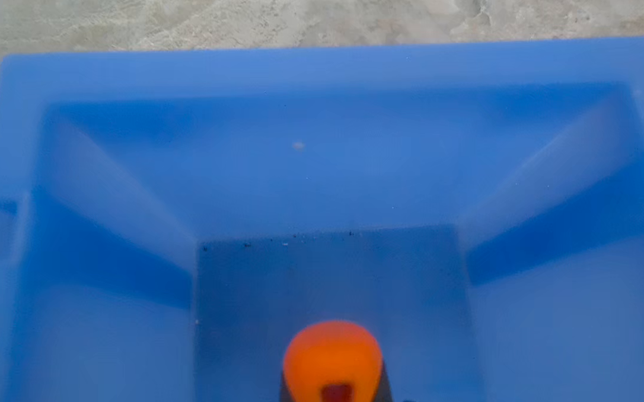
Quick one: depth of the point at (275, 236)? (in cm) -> The point at (275, 236) has a depth from the camera of 18.8 cm.
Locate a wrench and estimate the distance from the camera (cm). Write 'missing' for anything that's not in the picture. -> missing
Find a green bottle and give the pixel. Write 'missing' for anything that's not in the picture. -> missing
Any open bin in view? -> yes
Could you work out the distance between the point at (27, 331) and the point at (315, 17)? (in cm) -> In the real scene, the point at (27, 331) and the point at (315, 17) are separated by 20.1 cm, point to point.
